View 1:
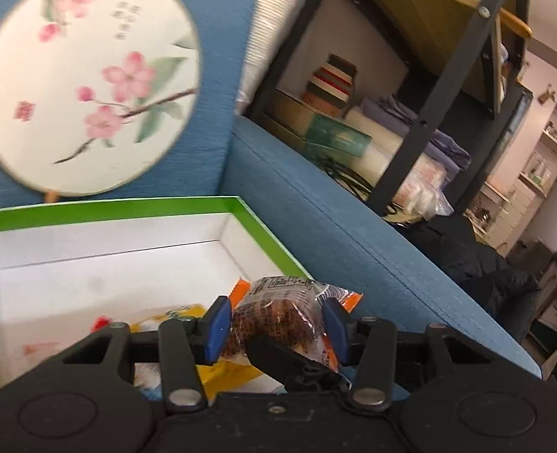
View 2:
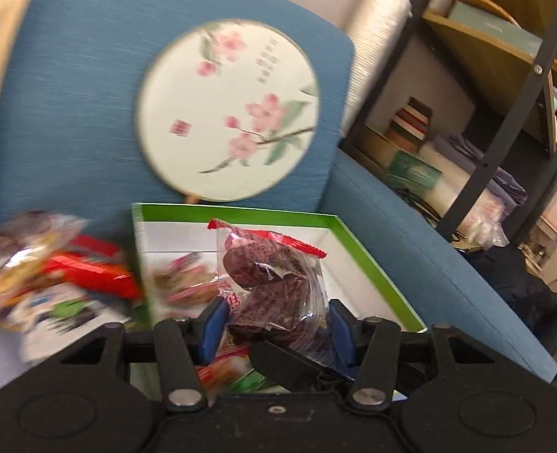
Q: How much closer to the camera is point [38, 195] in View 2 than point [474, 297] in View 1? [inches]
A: 2.9
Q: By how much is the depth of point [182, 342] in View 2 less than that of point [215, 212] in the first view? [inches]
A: 10.6
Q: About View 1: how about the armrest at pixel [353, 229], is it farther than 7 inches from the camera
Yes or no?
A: yes
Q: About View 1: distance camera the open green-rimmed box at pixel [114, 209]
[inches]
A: 10.2
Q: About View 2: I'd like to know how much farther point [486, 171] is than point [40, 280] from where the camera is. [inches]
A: 7.3
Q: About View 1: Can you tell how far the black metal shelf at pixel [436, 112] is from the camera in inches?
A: 12.9
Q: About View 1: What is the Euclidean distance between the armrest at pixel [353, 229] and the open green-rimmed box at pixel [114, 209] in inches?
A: 9.1
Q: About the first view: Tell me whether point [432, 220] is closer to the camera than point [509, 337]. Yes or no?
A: no
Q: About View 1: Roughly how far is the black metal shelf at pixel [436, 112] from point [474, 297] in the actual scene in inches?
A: 8.9
